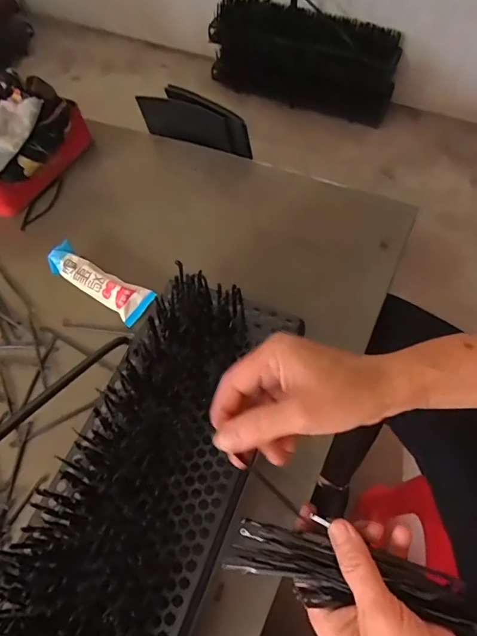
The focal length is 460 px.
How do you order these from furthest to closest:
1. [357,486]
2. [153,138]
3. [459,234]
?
[459,234] > [357,486] > [153,138]

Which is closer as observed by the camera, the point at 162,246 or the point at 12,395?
the point at 12,395

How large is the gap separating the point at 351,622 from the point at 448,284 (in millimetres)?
1143

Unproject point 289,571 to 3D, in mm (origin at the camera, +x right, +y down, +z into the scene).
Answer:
(35, 172, 310)

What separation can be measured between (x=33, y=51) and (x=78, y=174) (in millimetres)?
1578

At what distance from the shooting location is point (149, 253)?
0.630 m

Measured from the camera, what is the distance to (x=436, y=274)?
4.154 ft

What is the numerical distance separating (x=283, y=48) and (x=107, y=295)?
125.3 cm

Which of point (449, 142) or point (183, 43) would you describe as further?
point (183, 43)

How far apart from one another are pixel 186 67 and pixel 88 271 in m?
1.489

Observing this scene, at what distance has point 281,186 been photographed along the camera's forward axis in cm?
61.8

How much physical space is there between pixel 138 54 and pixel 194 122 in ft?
4.706

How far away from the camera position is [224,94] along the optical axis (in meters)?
1.681

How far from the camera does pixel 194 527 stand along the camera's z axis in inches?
13.87

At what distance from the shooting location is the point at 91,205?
0.683m

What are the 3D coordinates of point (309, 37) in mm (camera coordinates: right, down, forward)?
(216, -847, 1386)

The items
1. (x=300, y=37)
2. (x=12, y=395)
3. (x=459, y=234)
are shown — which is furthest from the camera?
(x=300, y=37)

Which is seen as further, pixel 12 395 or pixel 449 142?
pixel 449 142

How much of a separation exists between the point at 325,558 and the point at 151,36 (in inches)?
95.32

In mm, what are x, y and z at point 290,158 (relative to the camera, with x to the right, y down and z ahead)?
(182, -553, 1594)

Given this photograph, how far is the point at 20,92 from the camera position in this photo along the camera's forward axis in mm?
597

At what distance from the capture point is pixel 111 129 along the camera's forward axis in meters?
0.740

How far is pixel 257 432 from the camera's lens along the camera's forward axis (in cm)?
28.6
